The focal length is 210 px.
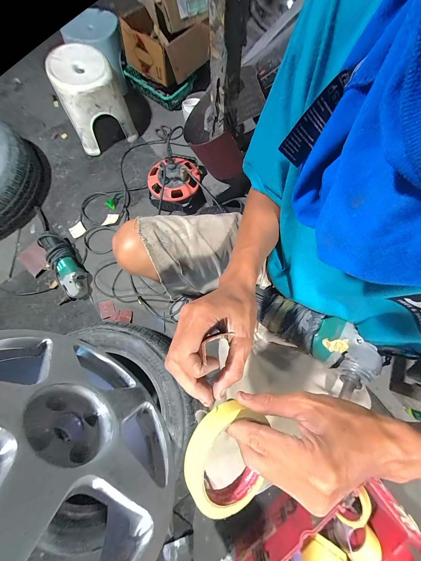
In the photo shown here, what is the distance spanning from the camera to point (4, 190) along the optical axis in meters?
0.753

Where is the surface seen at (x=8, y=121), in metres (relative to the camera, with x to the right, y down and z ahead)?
(-1.022, -0.804, 1.038)

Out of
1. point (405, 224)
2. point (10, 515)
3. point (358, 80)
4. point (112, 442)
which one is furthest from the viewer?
point (112, 442)

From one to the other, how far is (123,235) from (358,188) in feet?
1.015

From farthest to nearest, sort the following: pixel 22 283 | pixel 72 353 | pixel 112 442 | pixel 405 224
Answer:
pixel 22 283 → pixel 72 353 → pixel 112 442 → pixel 405 224

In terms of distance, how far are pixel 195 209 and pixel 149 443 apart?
77.9cm

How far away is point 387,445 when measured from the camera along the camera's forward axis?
0.169 metres

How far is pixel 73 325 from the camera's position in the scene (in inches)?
29.62

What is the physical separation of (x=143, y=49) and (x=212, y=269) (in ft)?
3.296

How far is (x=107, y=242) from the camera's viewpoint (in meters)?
0.837

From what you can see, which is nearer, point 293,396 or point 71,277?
point 293,396

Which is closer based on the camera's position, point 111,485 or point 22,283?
point 111,485

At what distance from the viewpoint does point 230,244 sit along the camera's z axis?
0.371 m

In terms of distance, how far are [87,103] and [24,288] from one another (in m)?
0.745

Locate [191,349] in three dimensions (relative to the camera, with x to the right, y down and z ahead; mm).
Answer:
(-17, 60, 179)

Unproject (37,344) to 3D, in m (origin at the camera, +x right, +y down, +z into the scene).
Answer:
(-0.395, 0.146, 0.469)

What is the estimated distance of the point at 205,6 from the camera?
0.772 meters

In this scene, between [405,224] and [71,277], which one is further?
[71,277]

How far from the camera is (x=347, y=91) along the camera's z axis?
133mm

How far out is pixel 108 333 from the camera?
58.3 centimetres

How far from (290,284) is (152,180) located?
682 mm

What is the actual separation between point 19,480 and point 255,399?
12.39 inches

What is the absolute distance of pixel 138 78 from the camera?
96.7cm
